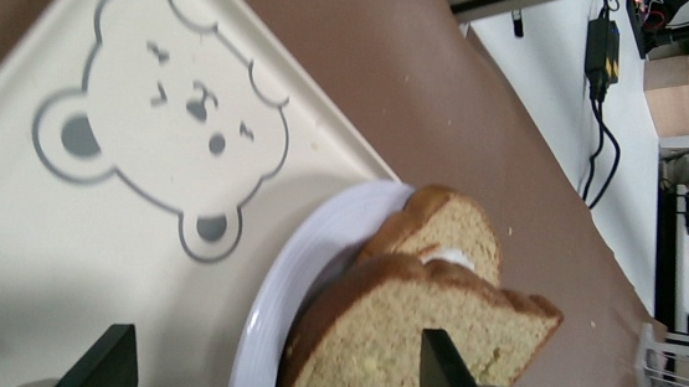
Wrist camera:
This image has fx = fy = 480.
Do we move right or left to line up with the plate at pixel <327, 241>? right
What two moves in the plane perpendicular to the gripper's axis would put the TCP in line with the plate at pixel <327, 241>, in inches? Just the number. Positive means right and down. [0.7, -0.8]
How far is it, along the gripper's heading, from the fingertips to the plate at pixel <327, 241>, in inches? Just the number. 3.2
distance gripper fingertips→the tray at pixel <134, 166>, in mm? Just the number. 95
